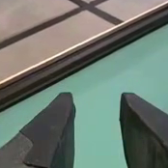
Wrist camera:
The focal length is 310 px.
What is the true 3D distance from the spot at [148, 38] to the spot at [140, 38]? 1.0 centimeters
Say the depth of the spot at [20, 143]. 7.1 centimeters
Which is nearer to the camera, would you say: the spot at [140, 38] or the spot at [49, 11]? the spot at [140, 38]
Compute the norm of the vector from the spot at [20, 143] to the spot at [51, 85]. 26.3 centimeters
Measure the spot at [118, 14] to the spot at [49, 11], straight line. 46.6 centimeters
